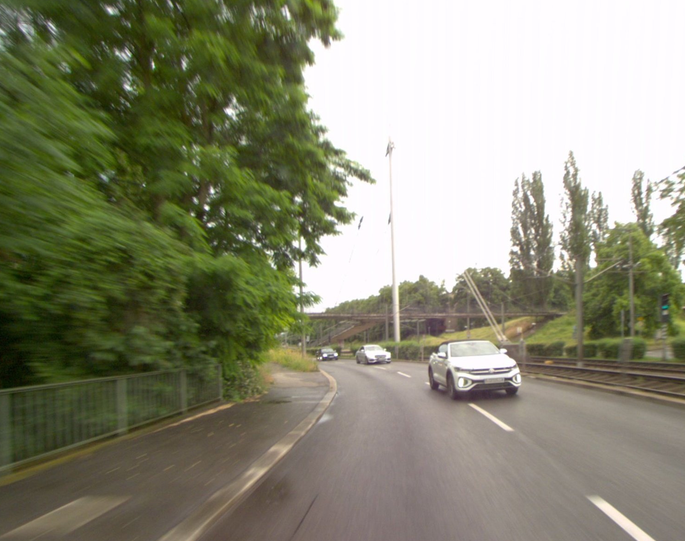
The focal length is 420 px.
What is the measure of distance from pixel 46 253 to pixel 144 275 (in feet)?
4.83

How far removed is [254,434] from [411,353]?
25.8 m

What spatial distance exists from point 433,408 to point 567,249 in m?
64.1

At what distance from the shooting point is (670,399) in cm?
840

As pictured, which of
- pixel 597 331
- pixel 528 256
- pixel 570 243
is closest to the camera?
pixel 597 331

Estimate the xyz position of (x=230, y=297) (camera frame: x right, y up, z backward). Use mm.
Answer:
(-2428, -693, -10169)

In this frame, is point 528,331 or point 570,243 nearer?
point 570,243

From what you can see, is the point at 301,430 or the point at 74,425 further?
the point at 301,430

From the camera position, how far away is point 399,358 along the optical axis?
33492mm

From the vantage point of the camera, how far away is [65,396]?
628 centimetres

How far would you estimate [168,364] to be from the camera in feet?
30.6

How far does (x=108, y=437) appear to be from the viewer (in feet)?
23.0

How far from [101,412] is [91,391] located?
30.7 inches

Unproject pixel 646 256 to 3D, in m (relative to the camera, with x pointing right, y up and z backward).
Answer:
(36.59, 2.02, -46.00)

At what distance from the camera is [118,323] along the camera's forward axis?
8.66 meters

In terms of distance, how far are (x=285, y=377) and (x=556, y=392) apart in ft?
46.0

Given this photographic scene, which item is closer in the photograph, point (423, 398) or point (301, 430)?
point (301, 430)

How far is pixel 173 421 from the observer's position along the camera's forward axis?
9.20 metres

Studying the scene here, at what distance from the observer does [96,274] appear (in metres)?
7.56

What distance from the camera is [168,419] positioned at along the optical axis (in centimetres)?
884

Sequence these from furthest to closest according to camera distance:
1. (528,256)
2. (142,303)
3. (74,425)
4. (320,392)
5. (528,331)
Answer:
1. (528,256)
2. (528,331)
3. (320,392)
4. (142,303)
5. (74,425)

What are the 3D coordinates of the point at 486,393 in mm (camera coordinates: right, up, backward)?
(4257, -3555, -11474)

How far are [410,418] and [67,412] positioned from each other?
5.83 m
